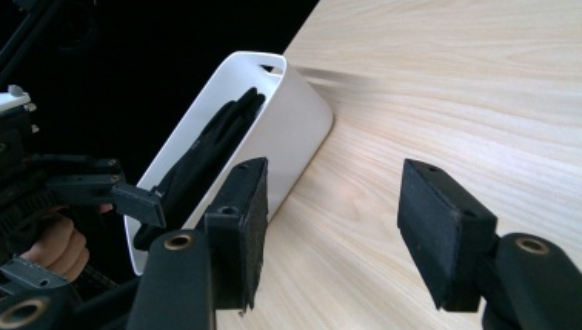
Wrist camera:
Where along the depth axis is the surface at (542, 173), counting from the camera?
(A) 83 centimetres
(B) 42 centimetres
(C) 22 centimetres
(D) 163 centimetres
=> (C)
Which sits further from the lens, the surface at (357, 329) or the surface at (370, 47)?
(A) the surface at (370, 47)
(B) the surface at (357, 329)
=> (A)
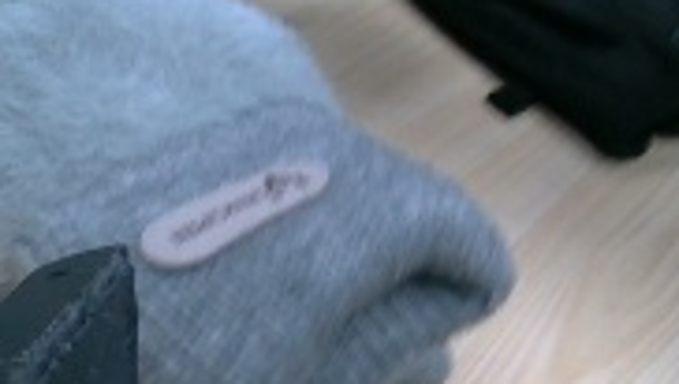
Where along the depth axis is the surface at (42, 109), counting from the camera?
(A) 8 centimetres
(B) 77 centimetres
(C) 37 centimetres
(D) 18 centimetres
=> (D)
Which sits further from the lens, the surface at (389, 65) or the surface at (609, 247)?
(A) the surface at (609, 247)
(B) the surface at (389, 65)
=> (B)
